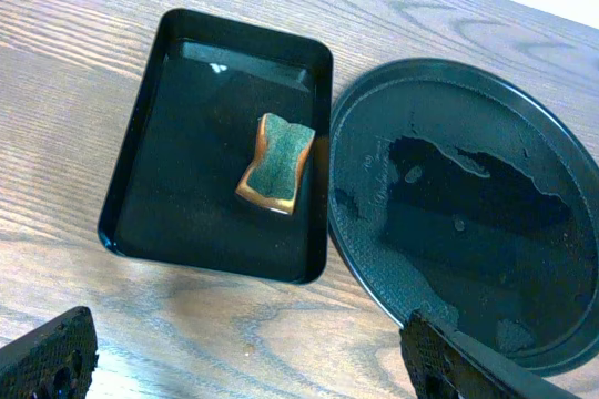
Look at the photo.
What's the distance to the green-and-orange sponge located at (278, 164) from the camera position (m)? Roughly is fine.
It's about 0.33 metres away.
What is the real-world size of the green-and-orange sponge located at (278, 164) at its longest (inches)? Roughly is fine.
I'd put the green-and-orange sponge located at (278, 164) at 3 inches.
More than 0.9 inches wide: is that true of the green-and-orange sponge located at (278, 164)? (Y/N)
Y
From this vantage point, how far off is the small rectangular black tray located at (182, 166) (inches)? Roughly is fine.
The camera is 14 inches from the small rectangular black tray located at (182, 166).
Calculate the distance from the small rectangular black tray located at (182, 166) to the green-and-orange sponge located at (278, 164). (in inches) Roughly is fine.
Somewhere around 4 inches.
